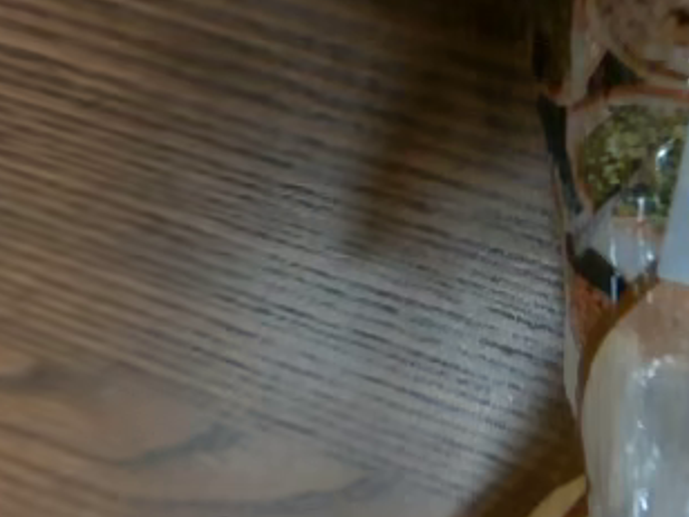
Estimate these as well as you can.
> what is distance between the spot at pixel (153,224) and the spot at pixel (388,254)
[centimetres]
It comes to 4.1 cm.
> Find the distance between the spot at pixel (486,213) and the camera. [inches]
I'd estimate 4.5 in.
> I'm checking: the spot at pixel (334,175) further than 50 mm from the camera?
Yes.
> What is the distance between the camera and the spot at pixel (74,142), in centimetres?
12.2 cm from the camera.
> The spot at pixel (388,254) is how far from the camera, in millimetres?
121 mm.
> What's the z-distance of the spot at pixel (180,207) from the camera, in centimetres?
Around 12.4 cm.
